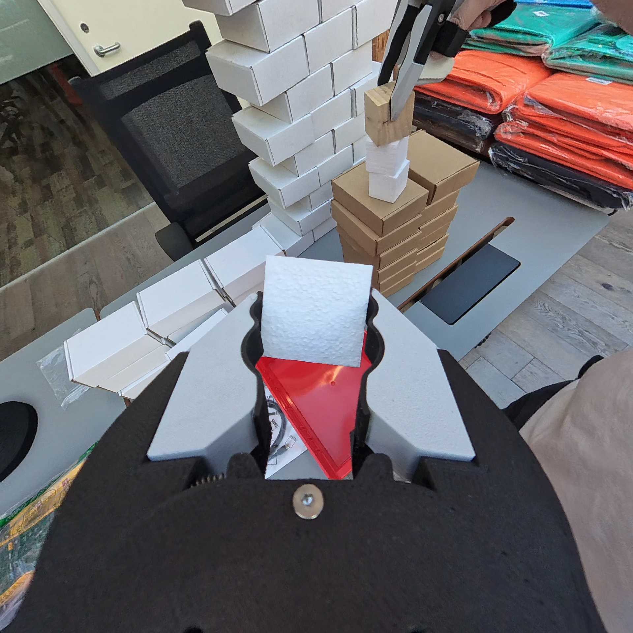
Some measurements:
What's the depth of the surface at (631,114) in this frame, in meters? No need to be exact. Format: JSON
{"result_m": 0.56}
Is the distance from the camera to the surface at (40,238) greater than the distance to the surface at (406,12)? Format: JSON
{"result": true}
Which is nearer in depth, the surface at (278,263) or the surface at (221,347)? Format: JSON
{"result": "surface at (221,347)"}
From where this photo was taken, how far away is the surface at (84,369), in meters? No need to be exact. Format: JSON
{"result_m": 0.51}
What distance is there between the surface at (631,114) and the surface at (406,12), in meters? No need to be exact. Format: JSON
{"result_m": 0.62}
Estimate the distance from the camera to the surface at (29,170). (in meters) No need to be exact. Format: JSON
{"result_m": 2.98}
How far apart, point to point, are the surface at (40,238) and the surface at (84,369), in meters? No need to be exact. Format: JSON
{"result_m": 2.80}
